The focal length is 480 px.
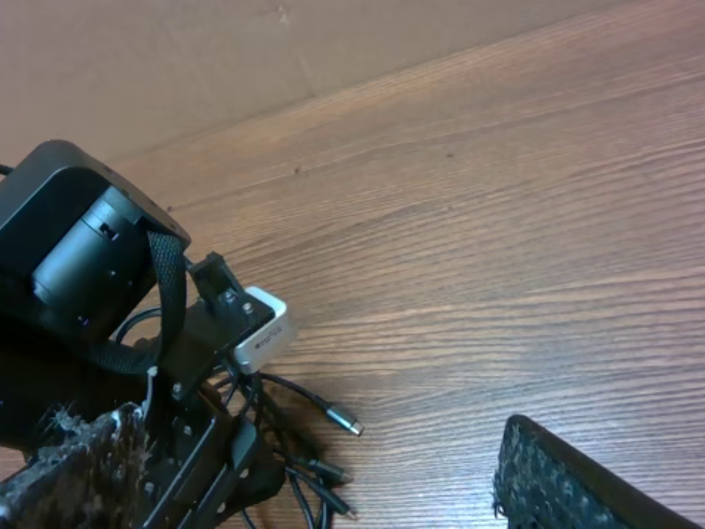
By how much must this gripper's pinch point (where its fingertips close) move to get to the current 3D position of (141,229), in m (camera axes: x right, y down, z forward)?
(-0.080, -0.048, 0.093)

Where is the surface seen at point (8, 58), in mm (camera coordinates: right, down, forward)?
(-479, -288, 632)

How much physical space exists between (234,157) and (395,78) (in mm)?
237

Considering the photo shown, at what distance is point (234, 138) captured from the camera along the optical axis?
0.668 m

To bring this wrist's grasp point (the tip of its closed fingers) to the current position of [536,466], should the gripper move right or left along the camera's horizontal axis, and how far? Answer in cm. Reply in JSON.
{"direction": "right", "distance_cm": 3.6}

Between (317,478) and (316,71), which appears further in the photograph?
(316,71)

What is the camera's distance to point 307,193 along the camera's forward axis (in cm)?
53.6

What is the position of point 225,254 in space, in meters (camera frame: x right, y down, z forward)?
(-0.140, -0.010, 0.519)

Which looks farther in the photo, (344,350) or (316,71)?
(316,71)

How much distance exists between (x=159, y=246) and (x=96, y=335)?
4.6 centimetres

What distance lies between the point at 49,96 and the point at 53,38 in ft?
0.316

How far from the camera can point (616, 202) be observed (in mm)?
398

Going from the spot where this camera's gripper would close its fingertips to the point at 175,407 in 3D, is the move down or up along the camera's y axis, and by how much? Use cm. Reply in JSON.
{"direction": "down", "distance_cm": 3.9}

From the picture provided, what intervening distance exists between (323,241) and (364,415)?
18.9 cm

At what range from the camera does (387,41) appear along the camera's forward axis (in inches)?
23.93

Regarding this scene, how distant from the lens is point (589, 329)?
0.341 metres

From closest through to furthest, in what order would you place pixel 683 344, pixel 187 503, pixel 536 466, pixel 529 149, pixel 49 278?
1. pixel 536 466
2. pixel 49 278
3. pixel 187 503
4. pixel 683 344
5. pixel 529 149

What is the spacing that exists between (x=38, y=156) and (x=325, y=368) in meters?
0.266

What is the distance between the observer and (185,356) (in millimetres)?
250

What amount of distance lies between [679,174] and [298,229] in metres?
0.340

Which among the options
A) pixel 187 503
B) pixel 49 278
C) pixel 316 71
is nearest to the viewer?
pixel 49 278

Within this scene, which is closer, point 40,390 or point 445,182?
point 40,390

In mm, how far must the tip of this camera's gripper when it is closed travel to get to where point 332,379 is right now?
292

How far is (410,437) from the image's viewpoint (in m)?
0.334

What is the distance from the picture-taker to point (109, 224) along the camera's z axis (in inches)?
7.18

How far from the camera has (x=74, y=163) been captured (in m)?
0.175

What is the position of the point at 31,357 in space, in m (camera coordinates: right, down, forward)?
(-0.131, 0.038, 0.187)
